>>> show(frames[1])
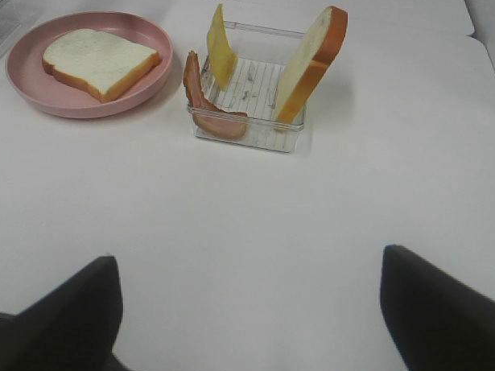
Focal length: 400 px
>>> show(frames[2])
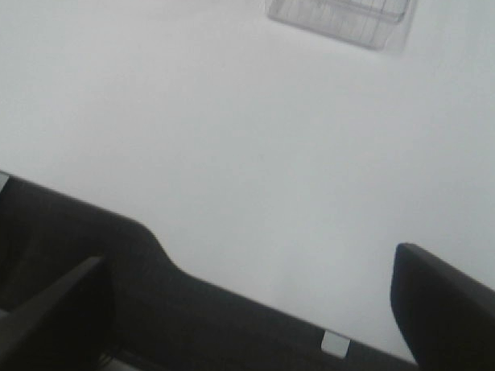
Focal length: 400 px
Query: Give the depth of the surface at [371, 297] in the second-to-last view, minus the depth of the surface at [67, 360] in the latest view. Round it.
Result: 11 inches.
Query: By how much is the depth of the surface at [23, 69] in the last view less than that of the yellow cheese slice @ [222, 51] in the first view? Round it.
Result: 6 inches.
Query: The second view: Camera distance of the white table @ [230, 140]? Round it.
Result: Roughly 14 inches.
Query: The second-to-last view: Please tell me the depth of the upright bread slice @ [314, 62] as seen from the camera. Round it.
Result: Roughly 16 inches.
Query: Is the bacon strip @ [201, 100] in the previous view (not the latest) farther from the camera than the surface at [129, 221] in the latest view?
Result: Yes.
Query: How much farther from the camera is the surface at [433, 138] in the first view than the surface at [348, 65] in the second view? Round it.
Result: 5 inches.
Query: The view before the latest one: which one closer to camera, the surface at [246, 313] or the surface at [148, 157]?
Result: The surface at [246, 313].
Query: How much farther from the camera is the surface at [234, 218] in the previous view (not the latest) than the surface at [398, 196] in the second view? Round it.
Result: 3 inches.
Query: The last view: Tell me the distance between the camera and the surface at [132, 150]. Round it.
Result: Roughly 14 inches.
